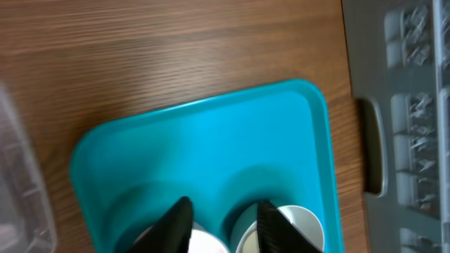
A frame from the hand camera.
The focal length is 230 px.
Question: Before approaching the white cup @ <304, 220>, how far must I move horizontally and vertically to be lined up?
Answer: 3.9 inches right, 6.2 inches down

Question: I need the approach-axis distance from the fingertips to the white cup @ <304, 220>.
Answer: 5.2 inches

